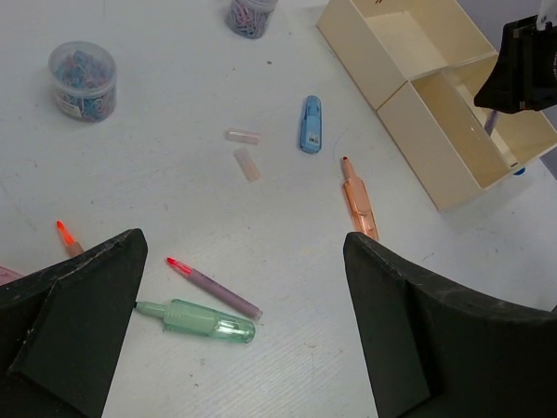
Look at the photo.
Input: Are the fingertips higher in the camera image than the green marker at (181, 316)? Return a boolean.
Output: True.
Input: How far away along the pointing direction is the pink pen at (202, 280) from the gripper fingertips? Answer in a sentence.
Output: The gripper's remaining advance to be level with the pink pen at (202, 280) is 7.7 cm.
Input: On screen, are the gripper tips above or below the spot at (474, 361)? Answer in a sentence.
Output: In the frame, the gripper tips are above the spot at (474, 361).
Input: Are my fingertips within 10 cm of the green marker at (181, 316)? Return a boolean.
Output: False
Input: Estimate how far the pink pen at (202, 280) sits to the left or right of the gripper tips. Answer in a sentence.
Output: The horizontal offset in the image from the tool tip to the pink pen at (202, 280) is 4.6 cm to the left.
